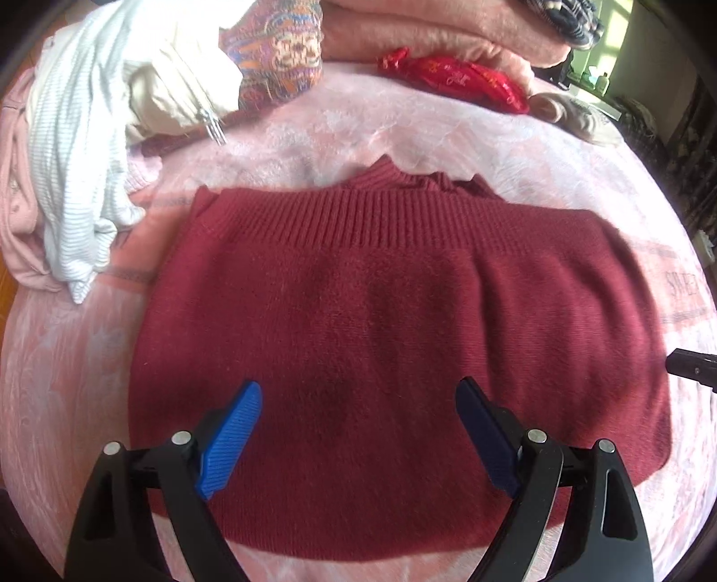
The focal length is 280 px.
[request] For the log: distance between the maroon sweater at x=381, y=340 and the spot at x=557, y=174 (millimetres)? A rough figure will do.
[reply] 344 millimetres
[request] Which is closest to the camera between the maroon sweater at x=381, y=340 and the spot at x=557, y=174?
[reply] the maroon sweater at x=381, y=340
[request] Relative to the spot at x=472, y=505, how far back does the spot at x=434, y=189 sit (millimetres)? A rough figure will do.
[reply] 113 millimetres
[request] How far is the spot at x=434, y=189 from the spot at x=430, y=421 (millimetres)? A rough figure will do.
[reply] 195 millimetres
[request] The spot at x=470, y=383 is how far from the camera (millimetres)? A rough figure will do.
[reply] 100 millimetres
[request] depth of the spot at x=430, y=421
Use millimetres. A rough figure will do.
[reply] 138 millimetres
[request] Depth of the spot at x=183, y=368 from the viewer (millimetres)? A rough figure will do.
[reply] 149 millimetres
